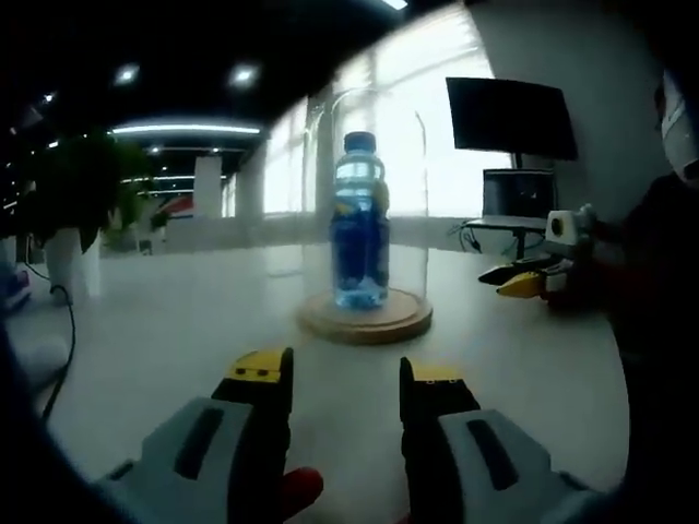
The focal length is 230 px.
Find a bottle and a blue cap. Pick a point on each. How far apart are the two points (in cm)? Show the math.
Bottle: at (360, 221), depth ≈ 25.1 cm
Blue cap: at (360, 141), depth ≈ 25.0 cm
Difference in the image plane ≈ 9.7 cm
Depth difference = 25.1 − 25.0 = 0.1 cm
Distance = √(difference in the image plane² + depth difference²) = √(9.7² + 0.1²) = 9.7 cm
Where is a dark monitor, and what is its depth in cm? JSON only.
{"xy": [498, 115], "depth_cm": 74.8}
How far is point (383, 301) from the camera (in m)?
0.285
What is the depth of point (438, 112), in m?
1.302
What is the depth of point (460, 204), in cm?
130.1
